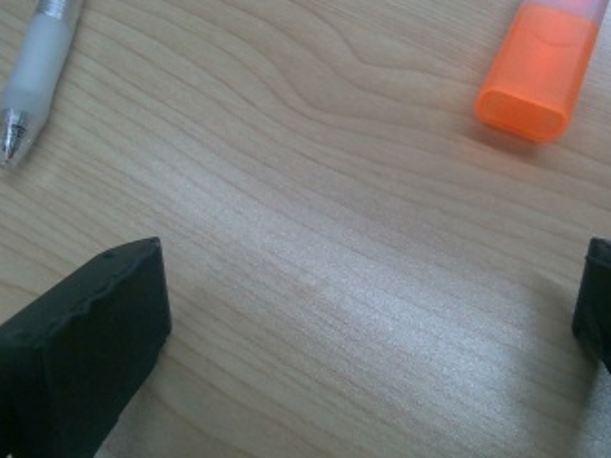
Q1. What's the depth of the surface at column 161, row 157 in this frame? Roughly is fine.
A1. 12 centimetres from the camera.

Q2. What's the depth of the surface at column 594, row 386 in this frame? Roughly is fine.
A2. 9 centimetres from the camera.

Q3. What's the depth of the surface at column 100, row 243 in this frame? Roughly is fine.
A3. 11 centimetres from the camera.

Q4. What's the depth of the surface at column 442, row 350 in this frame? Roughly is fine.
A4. 9 centimetres from the camera.

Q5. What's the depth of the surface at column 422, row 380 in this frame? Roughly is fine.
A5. 9 centimetres from the camera.

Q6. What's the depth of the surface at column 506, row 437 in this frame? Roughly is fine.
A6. 8 centimetres from the camera.

